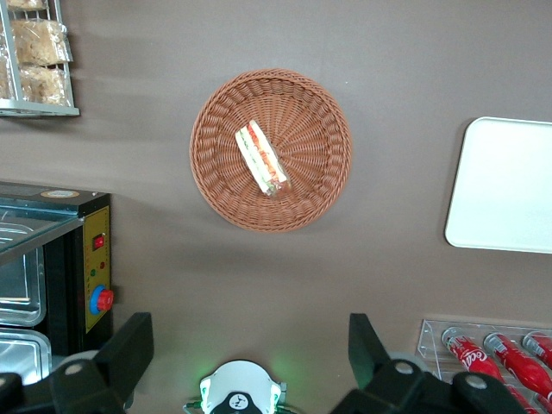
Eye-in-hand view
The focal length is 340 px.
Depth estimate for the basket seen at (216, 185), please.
Roughly 0.641 metres from the viewpoint.
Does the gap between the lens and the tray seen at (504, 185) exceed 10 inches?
yes
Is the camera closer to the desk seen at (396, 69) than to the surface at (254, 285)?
yes
